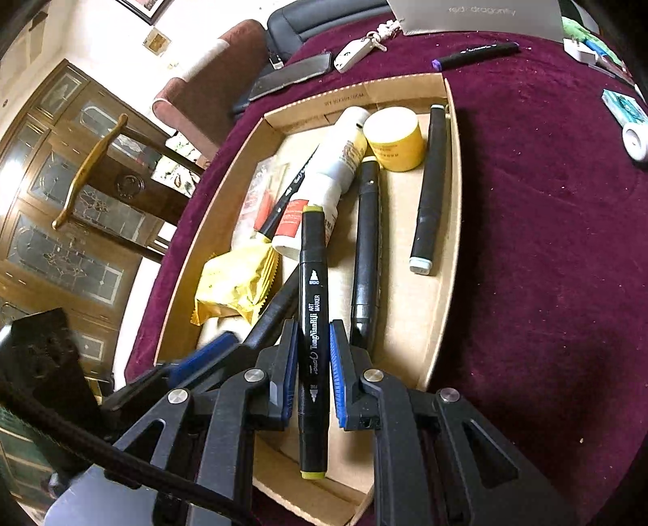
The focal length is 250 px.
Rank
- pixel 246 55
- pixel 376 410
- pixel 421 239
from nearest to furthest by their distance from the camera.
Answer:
pixel 376 410, pixel 421 239, pixel 246 55

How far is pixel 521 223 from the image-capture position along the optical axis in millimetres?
108

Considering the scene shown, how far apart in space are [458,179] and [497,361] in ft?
0.309

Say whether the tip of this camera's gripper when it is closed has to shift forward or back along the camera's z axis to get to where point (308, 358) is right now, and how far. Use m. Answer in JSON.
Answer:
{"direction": "back", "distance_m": 0.021}

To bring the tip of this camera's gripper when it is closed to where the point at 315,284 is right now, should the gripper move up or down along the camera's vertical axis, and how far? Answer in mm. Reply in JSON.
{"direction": "up", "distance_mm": 28}

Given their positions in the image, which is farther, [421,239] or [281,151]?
[281,151]

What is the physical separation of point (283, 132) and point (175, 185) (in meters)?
1.789

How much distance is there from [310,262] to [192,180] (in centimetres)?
174.1

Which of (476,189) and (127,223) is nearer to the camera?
(476,189)

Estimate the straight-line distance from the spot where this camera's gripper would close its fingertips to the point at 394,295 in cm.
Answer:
5.0

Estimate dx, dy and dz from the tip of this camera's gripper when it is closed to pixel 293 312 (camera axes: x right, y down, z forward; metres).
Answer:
(-0.012, -0.008, 0.024)

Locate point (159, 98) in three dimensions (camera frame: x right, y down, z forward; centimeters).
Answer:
(-71.5, -79.0, 81.0)

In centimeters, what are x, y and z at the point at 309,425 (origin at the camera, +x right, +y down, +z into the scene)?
(-0.1, 7.2, 9.6)

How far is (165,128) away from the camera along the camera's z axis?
2.396 m

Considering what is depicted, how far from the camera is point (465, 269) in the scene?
0.120 m

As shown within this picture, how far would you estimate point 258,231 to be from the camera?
20.2 centimetres

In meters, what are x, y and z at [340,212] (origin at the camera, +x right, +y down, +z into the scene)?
(0.021, -0.038, 0.175)

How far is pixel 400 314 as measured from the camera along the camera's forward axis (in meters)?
0.130

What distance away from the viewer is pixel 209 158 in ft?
4.115

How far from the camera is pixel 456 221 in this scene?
100 mm

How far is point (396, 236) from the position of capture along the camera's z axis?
0.147m

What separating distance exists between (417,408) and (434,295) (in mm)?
70

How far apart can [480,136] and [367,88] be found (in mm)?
102

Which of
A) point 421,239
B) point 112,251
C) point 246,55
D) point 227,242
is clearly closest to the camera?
point 421,239

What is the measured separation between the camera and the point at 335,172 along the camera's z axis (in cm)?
15.6

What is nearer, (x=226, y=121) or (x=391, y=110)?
(x=391, y=110)

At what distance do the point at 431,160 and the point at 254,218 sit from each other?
0.146 metres
